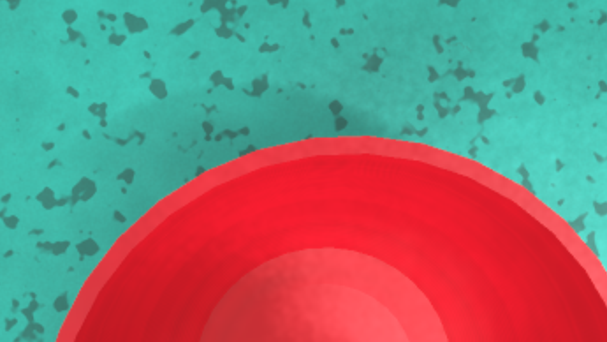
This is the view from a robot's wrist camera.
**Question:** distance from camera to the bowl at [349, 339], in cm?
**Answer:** Depth: 18.3 cm.

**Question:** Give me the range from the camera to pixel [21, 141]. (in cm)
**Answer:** It's about 17.7 cm away.

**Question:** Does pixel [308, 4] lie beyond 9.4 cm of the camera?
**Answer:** yes

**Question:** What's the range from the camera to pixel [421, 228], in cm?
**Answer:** 17.1 cm, roughly.

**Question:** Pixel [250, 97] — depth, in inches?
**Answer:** Roughly 7.1 in from the viewpoint.

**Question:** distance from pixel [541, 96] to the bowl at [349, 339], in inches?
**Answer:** My estimate is 2.7 in.

